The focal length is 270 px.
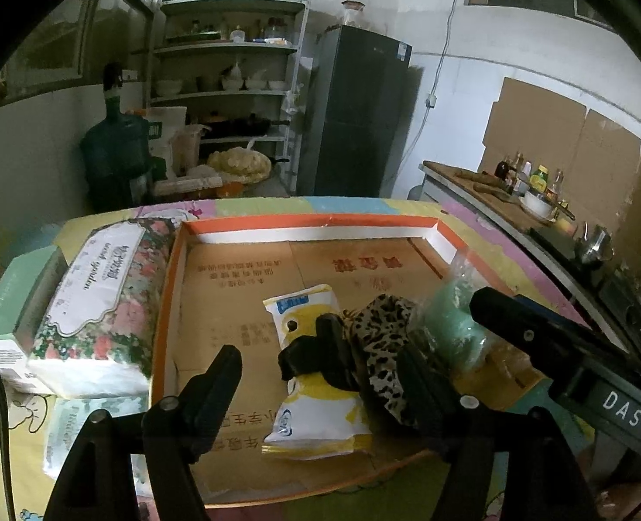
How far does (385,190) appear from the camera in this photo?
2.227 meters

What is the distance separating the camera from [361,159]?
1.937 meters

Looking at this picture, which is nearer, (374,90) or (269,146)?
(374,90)

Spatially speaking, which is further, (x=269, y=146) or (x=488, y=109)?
(x=269, y=146)

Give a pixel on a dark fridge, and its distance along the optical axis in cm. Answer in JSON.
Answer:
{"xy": [359, 117], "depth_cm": 169.5}

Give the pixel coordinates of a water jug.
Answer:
(114, 148)

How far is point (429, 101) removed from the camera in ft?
5.243

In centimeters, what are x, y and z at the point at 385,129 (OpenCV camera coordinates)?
(49.7, -101.2, 183.6)

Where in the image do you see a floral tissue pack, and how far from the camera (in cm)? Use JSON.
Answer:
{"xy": [101, 305], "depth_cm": 10.8}

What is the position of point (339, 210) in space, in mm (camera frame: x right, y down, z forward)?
(27, -70, 370)

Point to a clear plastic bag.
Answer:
(450, 322)

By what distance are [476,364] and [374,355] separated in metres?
0.069

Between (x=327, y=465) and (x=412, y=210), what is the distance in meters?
0.389

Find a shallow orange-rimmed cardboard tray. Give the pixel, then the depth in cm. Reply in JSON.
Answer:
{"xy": [180, 279], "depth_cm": 19.9}

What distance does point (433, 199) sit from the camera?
1114 mm

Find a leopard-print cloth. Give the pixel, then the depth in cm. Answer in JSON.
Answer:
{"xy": [385, 344], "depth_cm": 15.4}

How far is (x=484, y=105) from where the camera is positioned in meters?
1.210

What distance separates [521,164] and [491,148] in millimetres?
234

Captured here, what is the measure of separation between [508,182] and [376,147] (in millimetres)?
1074

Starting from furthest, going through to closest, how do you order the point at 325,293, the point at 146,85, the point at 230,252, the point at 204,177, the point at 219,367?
the point at 146,85
the point at 204,177
the point at 230,252
the point at 325,293
the point at 219,367

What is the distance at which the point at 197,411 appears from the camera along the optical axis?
2.58 inches

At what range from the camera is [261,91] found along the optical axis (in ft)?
4.992

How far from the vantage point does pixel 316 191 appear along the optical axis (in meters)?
1.956
